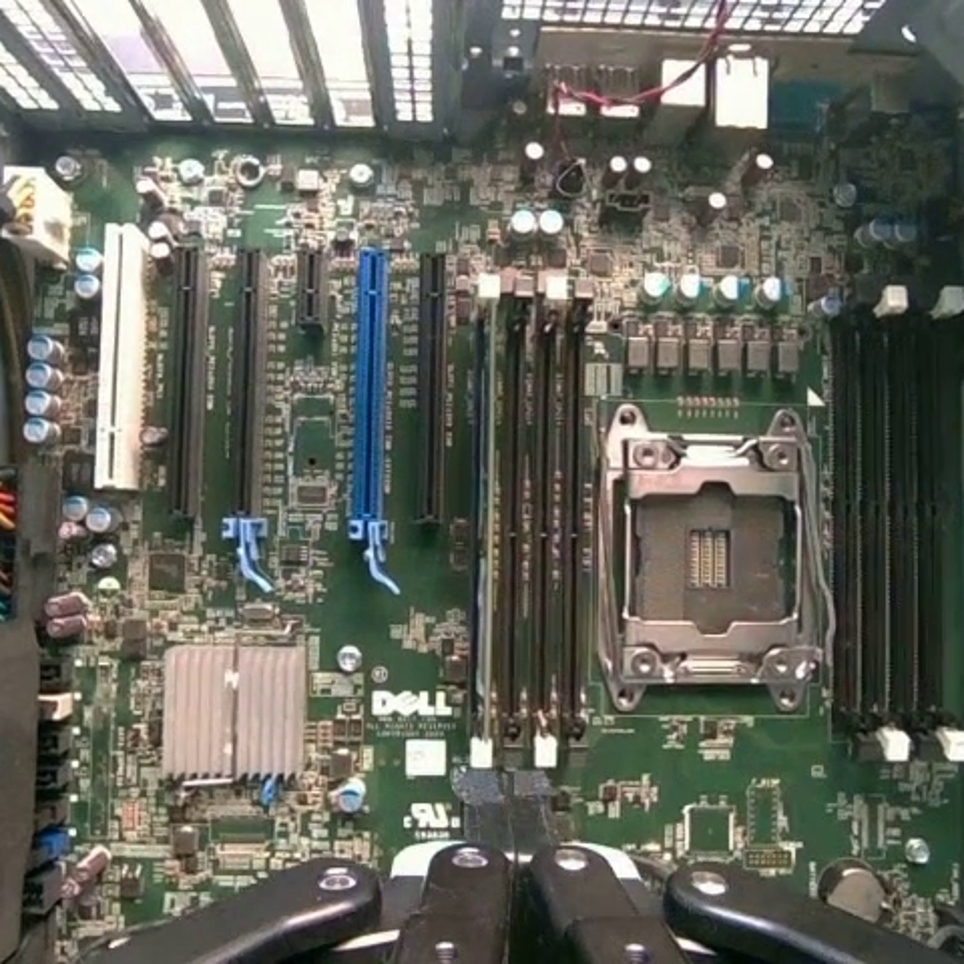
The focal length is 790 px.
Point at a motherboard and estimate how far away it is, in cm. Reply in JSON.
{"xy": [529, 452], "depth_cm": 27.0}
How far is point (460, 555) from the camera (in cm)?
26.9
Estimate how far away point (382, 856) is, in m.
0.264
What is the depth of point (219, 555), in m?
0.267
